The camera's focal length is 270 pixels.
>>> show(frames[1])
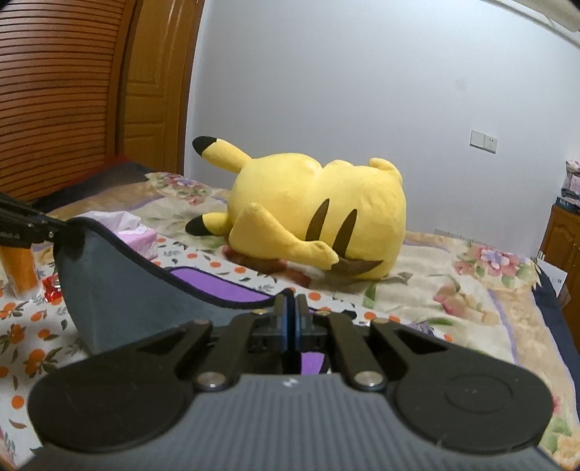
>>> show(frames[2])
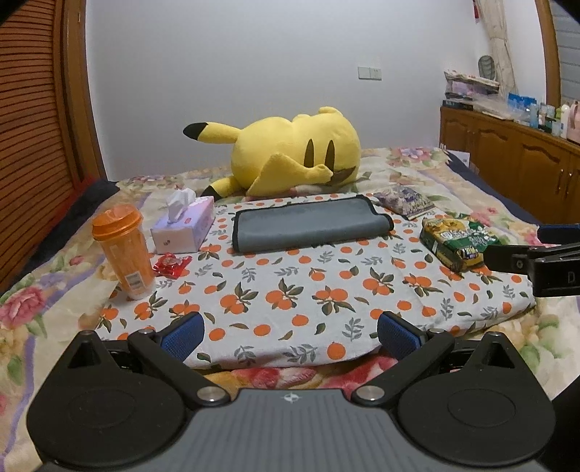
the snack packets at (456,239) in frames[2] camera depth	398 mm.
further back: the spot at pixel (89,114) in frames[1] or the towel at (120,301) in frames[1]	The spot at pixel (89,114) in frames[1].
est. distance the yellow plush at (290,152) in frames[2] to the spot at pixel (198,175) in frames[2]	466 mm.
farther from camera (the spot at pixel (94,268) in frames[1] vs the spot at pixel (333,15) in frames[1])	The spot at pixel (333,15) in frames[1].
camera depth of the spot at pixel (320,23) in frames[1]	1249 mm.
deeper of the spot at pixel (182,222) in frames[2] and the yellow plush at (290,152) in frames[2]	The yellow plush at (290,152) in frames[2].
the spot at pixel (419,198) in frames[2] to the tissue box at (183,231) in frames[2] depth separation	131 mm.
